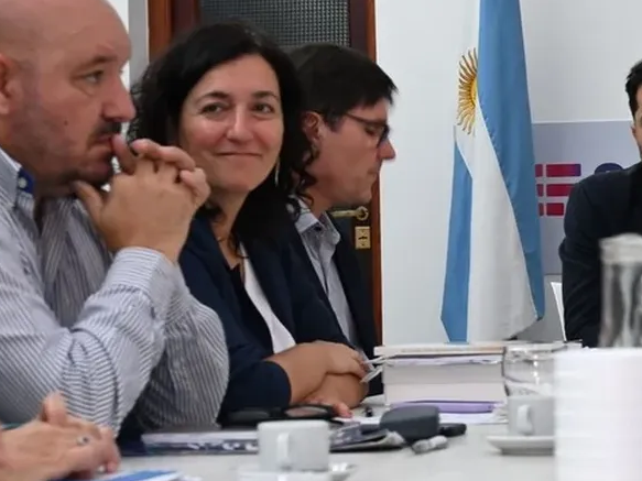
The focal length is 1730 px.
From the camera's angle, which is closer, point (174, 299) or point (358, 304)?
point (174, 299)

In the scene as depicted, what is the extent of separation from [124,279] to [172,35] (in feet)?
13.2

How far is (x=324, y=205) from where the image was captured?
4211mm

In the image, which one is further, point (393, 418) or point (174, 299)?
point (174, 299)

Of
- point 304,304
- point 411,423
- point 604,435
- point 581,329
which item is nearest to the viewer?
point 604,435

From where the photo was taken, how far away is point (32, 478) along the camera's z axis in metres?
1.79

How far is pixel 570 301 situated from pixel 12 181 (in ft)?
8.78

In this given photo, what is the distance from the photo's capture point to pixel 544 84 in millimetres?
5822

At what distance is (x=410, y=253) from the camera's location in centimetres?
599

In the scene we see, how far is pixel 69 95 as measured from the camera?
2.59 meters

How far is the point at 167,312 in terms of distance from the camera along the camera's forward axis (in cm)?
258

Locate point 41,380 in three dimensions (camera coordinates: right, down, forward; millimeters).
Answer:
(-355, 178, 2263)

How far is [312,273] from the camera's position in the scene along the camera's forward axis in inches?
148

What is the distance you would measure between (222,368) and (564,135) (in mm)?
3328

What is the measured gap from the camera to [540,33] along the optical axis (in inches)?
229

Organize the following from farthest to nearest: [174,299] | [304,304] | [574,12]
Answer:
[574,12] > [304,304] > [174,299]

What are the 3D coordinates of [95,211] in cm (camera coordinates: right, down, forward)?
(-33, -4, 262)

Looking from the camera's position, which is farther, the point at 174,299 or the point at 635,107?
the point at 635,107

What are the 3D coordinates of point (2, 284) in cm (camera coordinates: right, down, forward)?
(-41, 6, 229)

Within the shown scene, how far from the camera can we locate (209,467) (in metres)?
2.08

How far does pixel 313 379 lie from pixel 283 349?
1.28 feet

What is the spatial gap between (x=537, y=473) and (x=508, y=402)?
34cm

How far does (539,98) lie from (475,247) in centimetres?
60
